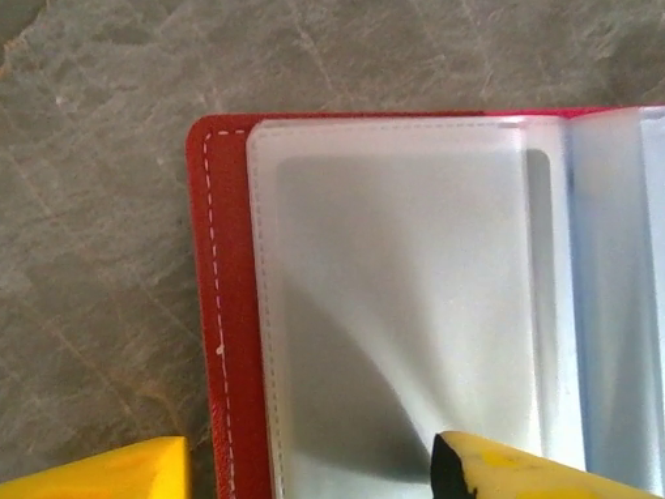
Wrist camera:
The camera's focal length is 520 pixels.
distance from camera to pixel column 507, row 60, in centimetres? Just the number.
11.0
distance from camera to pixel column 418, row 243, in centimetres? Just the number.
9.2
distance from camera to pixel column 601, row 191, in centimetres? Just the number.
10.2
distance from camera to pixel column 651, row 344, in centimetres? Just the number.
10.3
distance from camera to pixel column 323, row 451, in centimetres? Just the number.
8.9
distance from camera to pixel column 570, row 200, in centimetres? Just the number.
10.2
